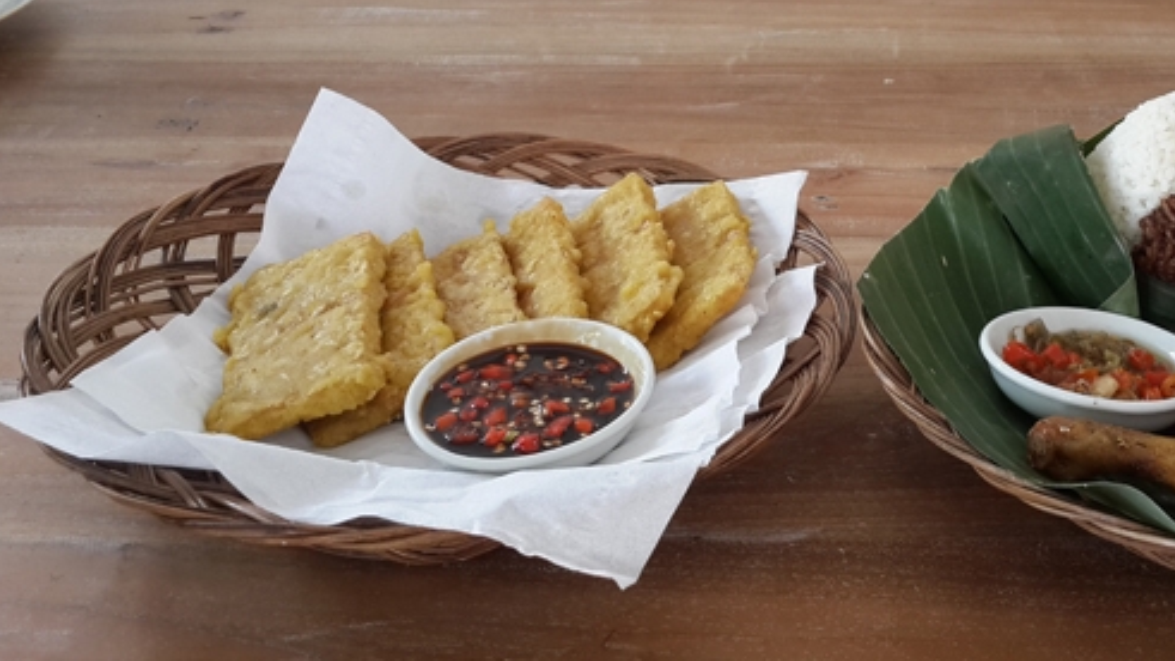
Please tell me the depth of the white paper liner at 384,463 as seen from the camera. I'd estimate 55.4 cm.
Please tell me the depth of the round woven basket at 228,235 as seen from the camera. I'd estimate 65.1 cm.
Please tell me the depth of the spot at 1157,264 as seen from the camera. I'd estimate 61.1 cm.
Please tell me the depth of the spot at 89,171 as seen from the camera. I'd estimate 75.2 cm.
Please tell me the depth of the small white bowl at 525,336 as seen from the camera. I'd estimate 59.3 cm.
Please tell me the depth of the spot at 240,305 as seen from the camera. I'd estimate 61.2 cm.
